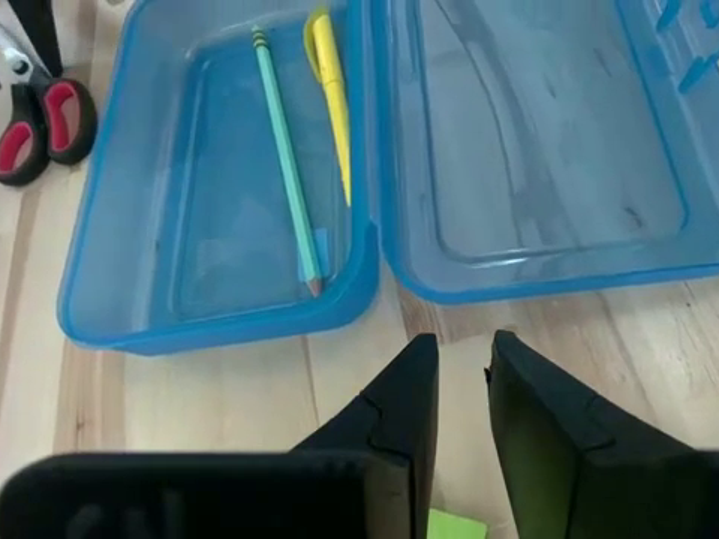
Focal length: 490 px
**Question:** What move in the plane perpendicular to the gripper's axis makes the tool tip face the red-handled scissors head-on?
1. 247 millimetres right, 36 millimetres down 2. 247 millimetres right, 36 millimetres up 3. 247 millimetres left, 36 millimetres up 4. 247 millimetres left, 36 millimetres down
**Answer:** 3. 247 millimetres left, 36 millimetres up

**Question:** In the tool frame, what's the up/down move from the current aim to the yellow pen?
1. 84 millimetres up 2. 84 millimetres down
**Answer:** 1. 84 millimetres up

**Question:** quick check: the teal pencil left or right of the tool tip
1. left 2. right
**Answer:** 1. left

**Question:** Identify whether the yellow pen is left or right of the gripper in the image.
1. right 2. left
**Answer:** 2. left

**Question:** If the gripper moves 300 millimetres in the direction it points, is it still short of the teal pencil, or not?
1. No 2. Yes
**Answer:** 1. No

